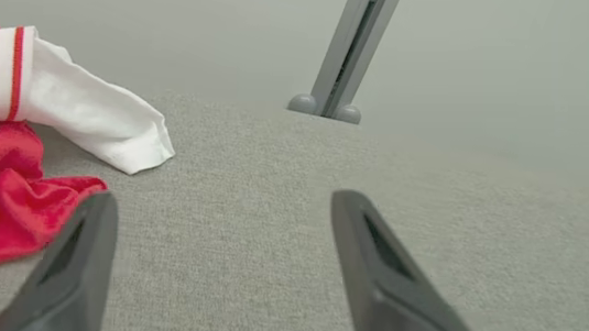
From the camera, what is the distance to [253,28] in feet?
2.48

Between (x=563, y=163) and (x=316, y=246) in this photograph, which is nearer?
(x=316, y=246)

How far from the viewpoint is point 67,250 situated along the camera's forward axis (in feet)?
0.28

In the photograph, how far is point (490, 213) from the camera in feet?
1.30

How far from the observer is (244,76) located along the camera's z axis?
0.80 metres

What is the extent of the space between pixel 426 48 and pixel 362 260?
0.78 meters

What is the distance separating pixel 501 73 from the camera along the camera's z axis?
0.86 m

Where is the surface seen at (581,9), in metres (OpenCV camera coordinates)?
(0.412, -0.225, 0.814)

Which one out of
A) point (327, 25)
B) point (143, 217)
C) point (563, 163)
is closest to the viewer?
point (143, 217)

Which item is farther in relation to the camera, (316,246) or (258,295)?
(316,246)

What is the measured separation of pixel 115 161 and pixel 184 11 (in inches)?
18.98

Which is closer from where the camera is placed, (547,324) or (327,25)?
(547,324)

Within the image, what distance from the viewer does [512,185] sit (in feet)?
1.51

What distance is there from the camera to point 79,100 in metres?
0.26

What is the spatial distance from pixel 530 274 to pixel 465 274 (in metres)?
0.05

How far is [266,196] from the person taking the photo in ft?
1.06

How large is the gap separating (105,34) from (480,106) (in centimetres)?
58.4

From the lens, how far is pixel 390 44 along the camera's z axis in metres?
0.81

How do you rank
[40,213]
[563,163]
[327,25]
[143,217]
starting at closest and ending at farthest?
1. [40,213]
2. [143,217]
3. [327,25]
4. [563,163]

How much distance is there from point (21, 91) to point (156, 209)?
0.09 meters

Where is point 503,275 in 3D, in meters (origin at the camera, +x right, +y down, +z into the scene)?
(0.123, 0.065, 0.332)

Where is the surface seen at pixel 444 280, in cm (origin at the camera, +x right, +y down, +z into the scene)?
(8.2, 6.4, 30.7)

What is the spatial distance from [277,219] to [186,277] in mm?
76
